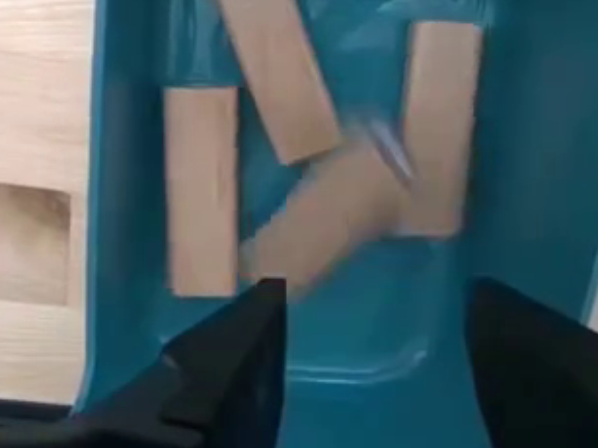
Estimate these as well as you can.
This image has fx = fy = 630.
Operator: Using depth, how far is the point at [45, 402] from the point at [540, 170]?
Robot: 21.1 cm
Operator: Using depth, how far is the point at [43, 224] from the point at [312, 365]?
Robot: 11.6 cm
Operator: Using depth, how far is the point at [289, 145] from the point at [258, 246]?
Robot: 3.9 cm
Operator: How far off is the point at [258, 246] from whoever took this picture?
Robot: 23.1 cm
Operator: What's the distance from my viewpoint to the point at [43, 224]?
Robot: 23.8 cm
Operator: Estimate depth: the point at [289, 145].
Robot: 21.8 cm
Operator: From the camera, how far is the point at [45, 402]?
Robot: 26.2 cm
Operator: I want to know how far the point at [312, 365] is from the camera.
Robot: 25.5 cm
